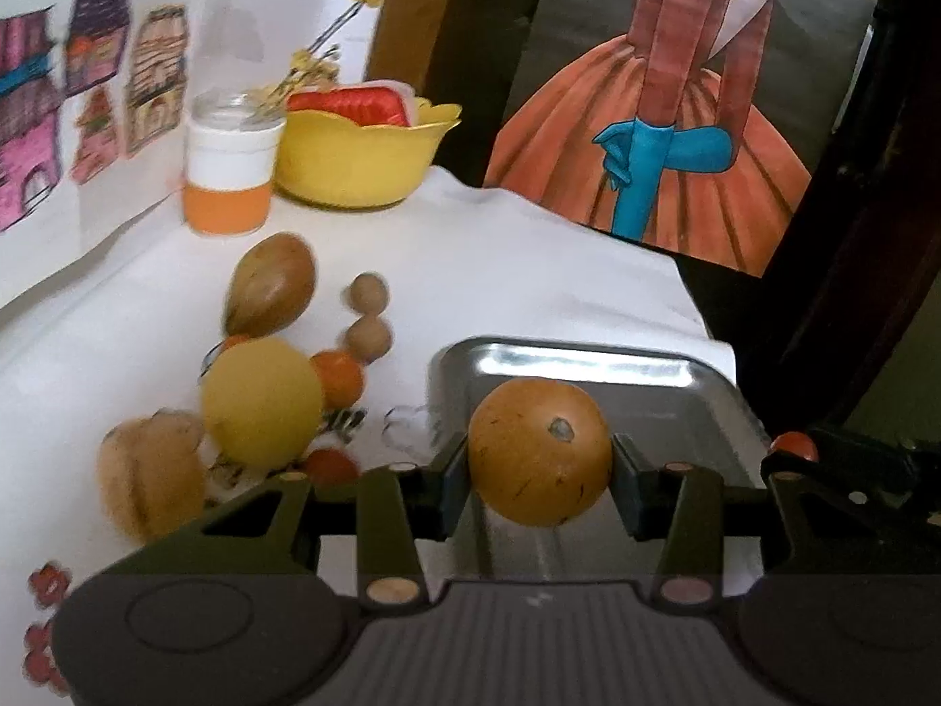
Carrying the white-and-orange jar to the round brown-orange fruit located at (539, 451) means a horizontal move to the right in the frame.
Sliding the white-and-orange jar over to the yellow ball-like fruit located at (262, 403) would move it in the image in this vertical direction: down.
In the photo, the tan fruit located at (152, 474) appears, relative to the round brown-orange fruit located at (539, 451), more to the left.
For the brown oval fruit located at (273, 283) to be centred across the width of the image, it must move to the right.
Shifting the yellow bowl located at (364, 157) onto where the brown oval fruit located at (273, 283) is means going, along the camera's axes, 0 centimeters left, 12 centimeters down and 14 centimeters back.
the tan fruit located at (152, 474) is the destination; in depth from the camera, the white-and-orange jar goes closer
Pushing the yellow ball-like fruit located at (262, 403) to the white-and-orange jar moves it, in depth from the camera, farther
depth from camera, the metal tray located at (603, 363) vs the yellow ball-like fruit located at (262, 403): farther
